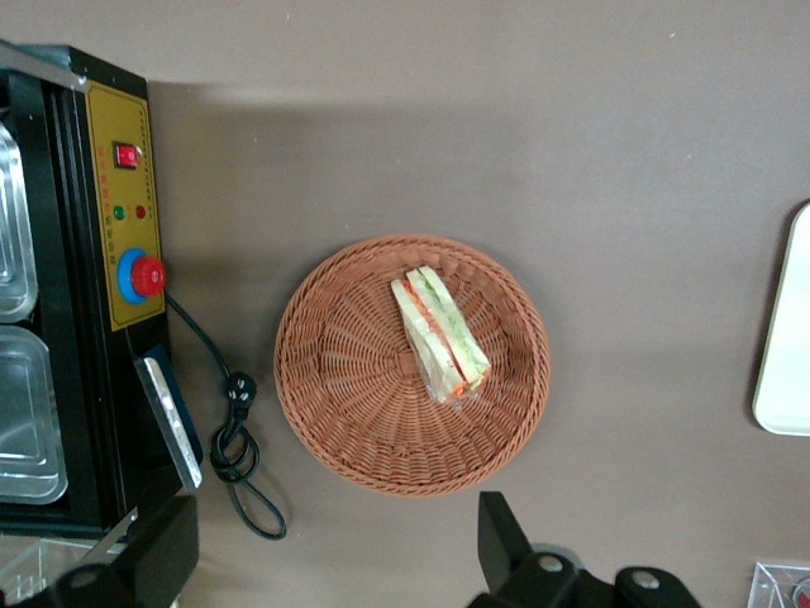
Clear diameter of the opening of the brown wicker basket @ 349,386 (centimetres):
27.1
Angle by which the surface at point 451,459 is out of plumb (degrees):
37
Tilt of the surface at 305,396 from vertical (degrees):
35
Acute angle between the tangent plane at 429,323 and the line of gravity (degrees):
39
